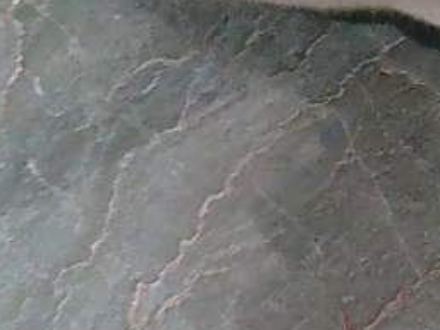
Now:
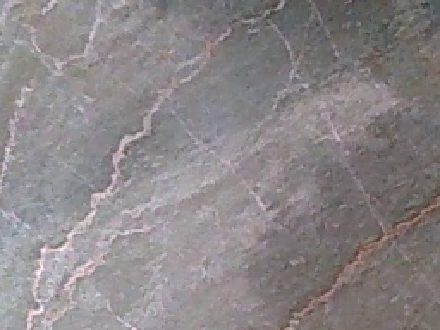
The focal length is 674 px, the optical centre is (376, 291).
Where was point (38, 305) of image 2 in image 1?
[134, 329]
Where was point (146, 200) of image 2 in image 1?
[225, 247]
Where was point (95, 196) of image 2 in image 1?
[183, 243]
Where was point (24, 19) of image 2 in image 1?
[128, 99]
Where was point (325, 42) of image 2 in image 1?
[376, 124]
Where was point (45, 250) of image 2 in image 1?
[140, 285]
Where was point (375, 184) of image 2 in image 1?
[413, 239]
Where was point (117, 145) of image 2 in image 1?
[203, 202]
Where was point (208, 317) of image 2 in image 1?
out of view
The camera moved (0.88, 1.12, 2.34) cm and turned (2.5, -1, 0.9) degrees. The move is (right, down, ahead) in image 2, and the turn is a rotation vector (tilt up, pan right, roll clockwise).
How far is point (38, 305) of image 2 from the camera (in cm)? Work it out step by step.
Match in image 1: (134, 329)
Lens distortion: small
Without the rotation = (134, 329) rotated by (-2.5, 1, -0.9) degrees = (147, 362)
Shift in x = 147 - 38 = 109 px
Pixels from centre = 147 - 376 = -229 px
Depth = (focal length · move right - pixels from centre · move ahead) / shift = (674 · 0.88 - (-229) · 2.34) / 109 = (593.12 - (-535.86)) / 109 = 1128.98 / 109 = 10.4 cm
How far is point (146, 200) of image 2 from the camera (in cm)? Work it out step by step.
Match in image 1: (225, 247)
Lens distortion: small
Without the rotation = (225, 247) rotated by (-2.5, 1, -0.9) degrees = (237, 279)
Shift in x = 237 - 146 = 91 px
Pixels from centre = 237 - 376 = -139 px
Depth = (focal length · move right - pixels from centre · move ahead) / shift = (674 · 0.88 - (-139) · 2.34) / 91 = (593.12 - (-325.26)) / 91 = 918.38 / 91 = 10.1 cm
